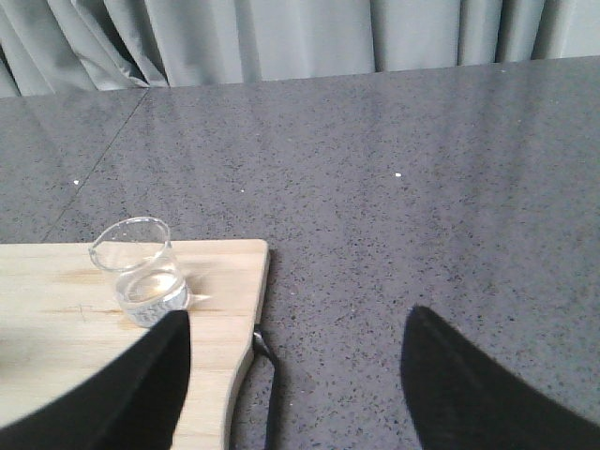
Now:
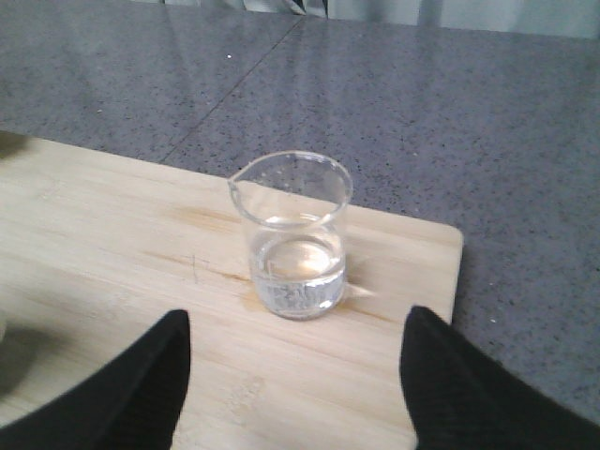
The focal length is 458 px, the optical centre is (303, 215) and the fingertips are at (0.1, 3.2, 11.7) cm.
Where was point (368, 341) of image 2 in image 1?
[206, 326]
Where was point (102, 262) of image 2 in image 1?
[11, 327]
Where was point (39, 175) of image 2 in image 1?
out of view
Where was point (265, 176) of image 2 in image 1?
[115, 239]
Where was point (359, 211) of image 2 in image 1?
[197, 243]
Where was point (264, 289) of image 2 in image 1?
[132, 313]
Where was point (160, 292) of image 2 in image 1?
[59, 335]
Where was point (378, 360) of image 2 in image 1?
[211, 336]
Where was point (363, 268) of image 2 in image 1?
[202, 282]
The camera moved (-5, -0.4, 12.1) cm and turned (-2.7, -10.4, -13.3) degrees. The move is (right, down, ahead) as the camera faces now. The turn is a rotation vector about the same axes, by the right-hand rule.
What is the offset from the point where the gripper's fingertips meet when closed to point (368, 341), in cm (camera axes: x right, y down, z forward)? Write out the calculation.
In image 1: (206, 326)
Lens distortion: small
Without the rotation = (206, 326) rotated by (2.7, 10.4, 13.3) degrees = (271, 286)
Disparity in x = 271 − 368 = -97 px
Pixels from centre = 271 − 303 = -32 px
Depth = (focal length × move right − pixels from centre × move ahead) ÷ disparity = (458 × (-5) − (-32) × 12.1) ÷ (-97) = (-2290 − (-387.2)) ÷ (-97) = -1902.8 ÷ (-97) = 19.6 cm
Right of the camera = (x − centre x) × depth ÷ focal length = (368 − 303) × 19.6 ÷ 458 = 2.8 cm
Down from the camera = (y − centre y) × depth ÷ focal length = (341 − 215) × 19.6 ÷ 458 = 5.4 cm
Offset = (right, down, depth) − fingertips = (2.8, 5.4, 19.6) − (0.1, 3.2, 11.7) = (2.7, 2.2, 7.9) cm
If I closed now, would that point be between the fingertips? no
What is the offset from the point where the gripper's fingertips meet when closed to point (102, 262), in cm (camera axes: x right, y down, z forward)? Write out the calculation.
In image 1: (11, 327)
Lens distortion: small
Without the rotation = (11, 327) rotated by (2.7, 10.4, 13.3) degrees = (105, 241)
Disparity in y = 241 − 262 = -21 px
Pixels from centre = 241 − 215 = 26 px
Depth = (focal length × move down − pixels from centre × move ahead) ÷ disparity = (458 × (-0.4) − 26 × 12.1) ÷ (-21) = (-183.2 − 314.6) ÷ (-21) = -497.8 ÷ (-21) = 23.7 cm
Right of the camera = (x − centre x) × depth ÷ focal length = (102 − 303) × 23.7 ÷ 458 = -10.4 cm
Down from the camera = (y − centre y) × depth ÷ focal length = (262 − 215) × 23.7 ÷ 458 = 2.4 cm
Offset = (right, down, depth) − fingertips = (-10.4, 2.4, 23.7) − (0.1, 3.2, 11.7) = (-10.5, -0.8, 12.0) cm
If I closed now, would that point be between the fingertips? no
